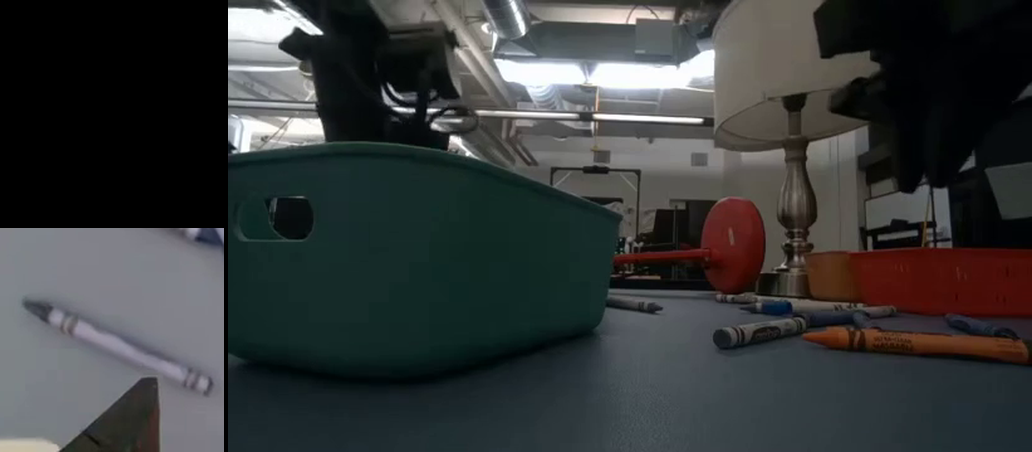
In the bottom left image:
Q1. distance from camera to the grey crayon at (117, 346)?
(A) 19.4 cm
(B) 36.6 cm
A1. (A)

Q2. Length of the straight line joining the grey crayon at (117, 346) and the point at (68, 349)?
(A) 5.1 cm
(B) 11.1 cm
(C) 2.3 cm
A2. (C)

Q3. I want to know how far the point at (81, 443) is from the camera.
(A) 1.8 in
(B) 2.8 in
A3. (B)

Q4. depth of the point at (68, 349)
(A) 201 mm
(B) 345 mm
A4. (A)

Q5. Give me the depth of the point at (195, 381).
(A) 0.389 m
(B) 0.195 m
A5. (B)

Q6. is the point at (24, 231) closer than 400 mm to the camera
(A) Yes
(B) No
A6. (A)

